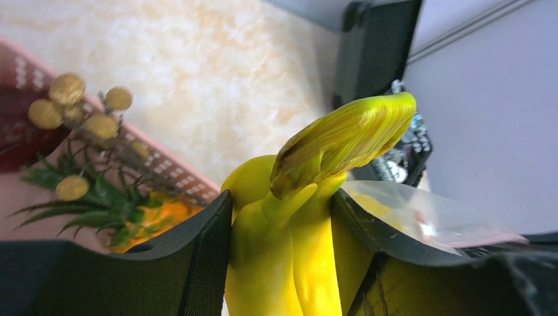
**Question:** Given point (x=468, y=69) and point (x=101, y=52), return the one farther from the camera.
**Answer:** Point (x=468, y=69).

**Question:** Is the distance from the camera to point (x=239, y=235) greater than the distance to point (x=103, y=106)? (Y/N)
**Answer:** N.

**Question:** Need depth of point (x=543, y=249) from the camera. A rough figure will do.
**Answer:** 25 cm.

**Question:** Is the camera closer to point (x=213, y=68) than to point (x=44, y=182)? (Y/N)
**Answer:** N.

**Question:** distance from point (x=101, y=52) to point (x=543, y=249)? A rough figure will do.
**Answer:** 52 cm.

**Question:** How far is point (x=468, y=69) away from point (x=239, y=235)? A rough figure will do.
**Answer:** 95 cm.

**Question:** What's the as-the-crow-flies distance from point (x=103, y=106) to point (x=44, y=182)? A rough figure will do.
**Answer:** 8 cm.

